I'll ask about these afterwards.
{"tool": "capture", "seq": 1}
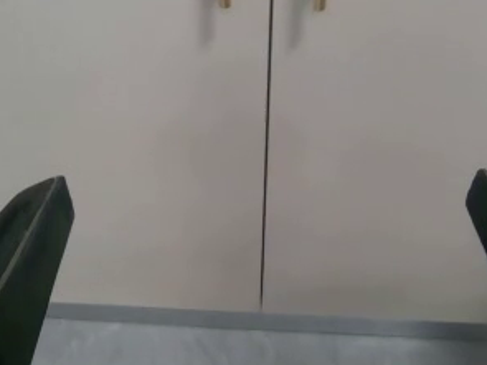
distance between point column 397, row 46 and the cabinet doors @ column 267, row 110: 13.5 centimeters
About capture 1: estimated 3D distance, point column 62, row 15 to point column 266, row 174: 26.2 centimeters
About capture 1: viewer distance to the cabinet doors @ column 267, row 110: 55.2 centimeters
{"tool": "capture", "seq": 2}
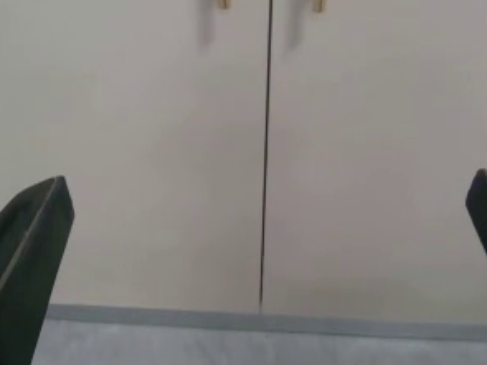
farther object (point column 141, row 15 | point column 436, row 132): Point column 436, row 132
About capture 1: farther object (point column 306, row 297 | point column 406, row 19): Point column 306, row 297
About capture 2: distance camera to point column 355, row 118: 55.0 centimeters
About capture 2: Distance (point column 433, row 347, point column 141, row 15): 67.5 centimeters
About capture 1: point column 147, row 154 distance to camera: 58.7 centimeters
